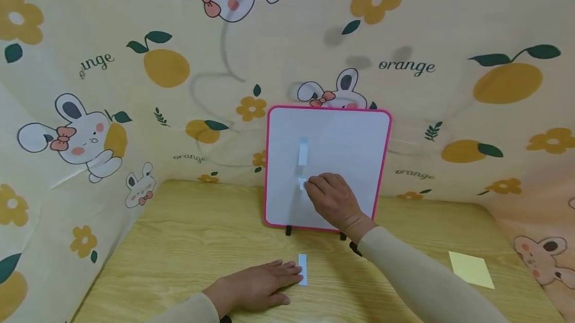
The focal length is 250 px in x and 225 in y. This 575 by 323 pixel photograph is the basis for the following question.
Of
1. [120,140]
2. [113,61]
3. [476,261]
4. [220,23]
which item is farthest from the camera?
[476,261]

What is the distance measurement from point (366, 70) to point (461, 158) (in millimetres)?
346

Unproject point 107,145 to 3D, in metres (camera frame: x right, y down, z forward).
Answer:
(-0.392, -0.038, 0.514)

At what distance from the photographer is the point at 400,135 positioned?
1.940 feet

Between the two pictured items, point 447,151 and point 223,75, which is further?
point 447,151

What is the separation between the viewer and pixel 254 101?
54.0 cm

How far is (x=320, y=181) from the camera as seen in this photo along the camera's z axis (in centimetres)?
49.7

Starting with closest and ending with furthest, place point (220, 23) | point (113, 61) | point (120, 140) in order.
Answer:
point (220, 23) → point (113, 61) → point (120, 140)

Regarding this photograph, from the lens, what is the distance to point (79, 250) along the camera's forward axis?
1.597ft

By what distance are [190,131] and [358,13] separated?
44.9 centimetres

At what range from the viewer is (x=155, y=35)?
1.282ft

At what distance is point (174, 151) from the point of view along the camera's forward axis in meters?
0.67

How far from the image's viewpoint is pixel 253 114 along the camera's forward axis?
1.870ft

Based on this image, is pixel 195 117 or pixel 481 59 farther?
pixel 195 117

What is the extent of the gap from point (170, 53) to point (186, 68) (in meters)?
0.04

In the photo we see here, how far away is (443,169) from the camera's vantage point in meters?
0.66

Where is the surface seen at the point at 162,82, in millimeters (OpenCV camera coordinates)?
(-247, -174, 468)

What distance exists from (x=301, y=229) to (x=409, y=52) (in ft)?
1.64

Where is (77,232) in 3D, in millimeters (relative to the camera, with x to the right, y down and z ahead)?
(-431, 161, 485)

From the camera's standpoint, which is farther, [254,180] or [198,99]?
[254,180]

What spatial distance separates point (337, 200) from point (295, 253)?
0.23 metres

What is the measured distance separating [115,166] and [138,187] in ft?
0.47

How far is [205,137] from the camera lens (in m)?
0.62
